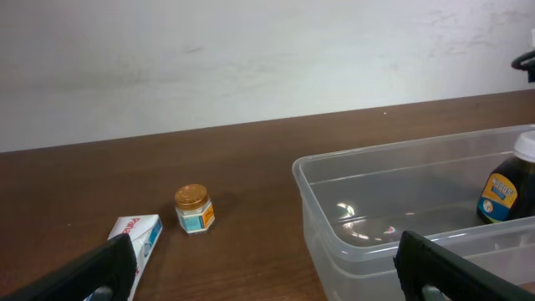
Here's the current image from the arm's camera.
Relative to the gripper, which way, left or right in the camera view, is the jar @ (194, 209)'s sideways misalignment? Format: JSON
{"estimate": "left"}
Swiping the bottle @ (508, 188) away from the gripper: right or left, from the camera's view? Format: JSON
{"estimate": "right"}
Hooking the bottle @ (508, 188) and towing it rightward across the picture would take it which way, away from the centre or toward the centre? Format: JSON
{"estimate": "away from the centre"}
